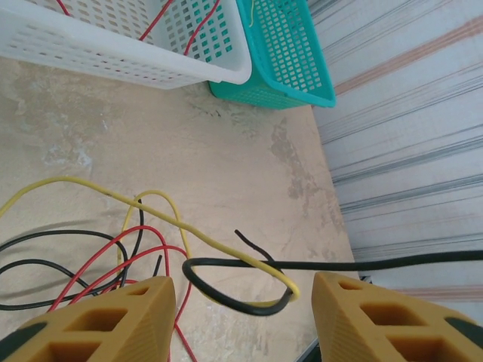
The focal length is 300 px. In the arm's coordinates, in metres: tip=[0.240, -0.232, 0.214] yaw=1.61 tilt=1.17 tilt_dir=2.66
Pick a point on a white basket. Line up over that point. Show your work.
White basket: at (94, 41)
Going straight down, the gripper lands at: (31, 307)
Error right in the picture: about -0.040 m, after correcting for the viewing angle (in raw pixels, the point is right of the landing spot)
Error up in the picture: about 0.151 m
Picture right, in the arm's axes = (cos(yaw), sin(yaw)) = (cos(1.61), sin(1.61)) = (-0.039, 0.999)
Picture up, in the arm's axes = (-sin(yaw), cos(yaw)) = (-0.999, -0.039)
Move = error right * picture right + error up * picture up = -0.040 * (-0.039, 0.999) + 0.151 * (-0.999, -0.039) = (-0.149, -0.046) m
New position = tip + move = (0.240, -0.232) + (-0.149, -0.046) = (0.091, -0.278) m
Length of the move = sqrt((-0.149)^2 + (-0.046)^2) = 0.156 m
Already lined up (within 0.02 m)? 0.156 >= 0.02, so no
